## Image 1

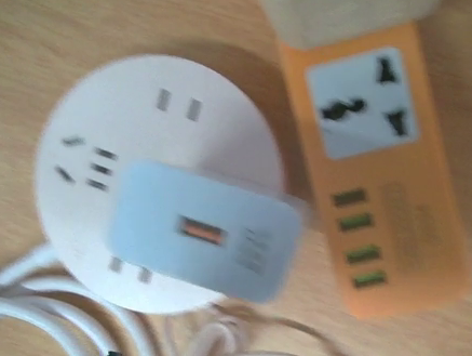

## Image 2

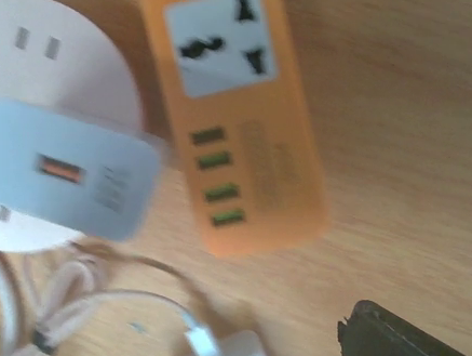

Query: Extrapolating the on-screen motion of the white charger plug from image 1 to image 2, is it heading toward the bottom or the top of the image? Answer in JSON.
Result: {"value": "the top"}
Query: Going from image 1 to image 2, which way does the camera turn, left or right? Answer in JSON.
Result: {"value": "right"}
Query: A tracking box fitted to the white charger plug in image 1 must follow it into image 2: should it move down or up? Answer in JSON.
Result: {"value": "up"}
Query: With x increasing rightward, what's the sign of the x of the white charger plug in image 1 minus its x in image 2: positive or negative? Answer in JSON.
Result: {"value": "positive"}
